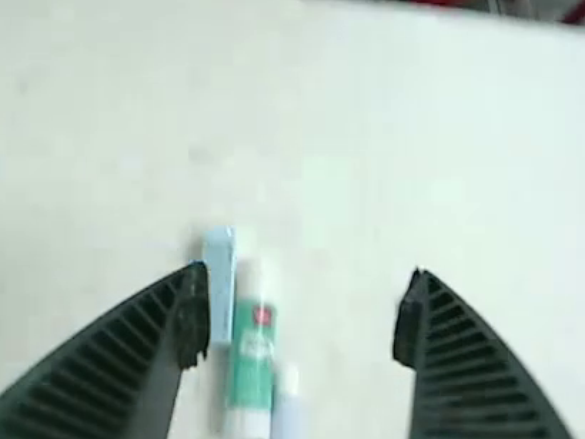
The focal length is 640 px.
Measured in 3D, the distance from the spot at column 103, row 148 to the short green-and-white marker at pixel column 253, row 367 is 14.2 centimetres.
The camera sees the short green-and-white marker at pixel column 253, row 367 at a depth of 28.0 centimetres.
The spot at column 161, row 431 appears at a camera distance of 10.8 centimetres.
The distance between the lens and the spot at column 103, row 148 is 33.4 centimetres.
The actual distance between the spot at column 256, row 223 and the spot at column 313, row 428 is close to 10.3 centimetres.
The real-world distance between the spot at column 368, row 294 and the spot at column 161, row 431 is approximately 22.6 centimetres.
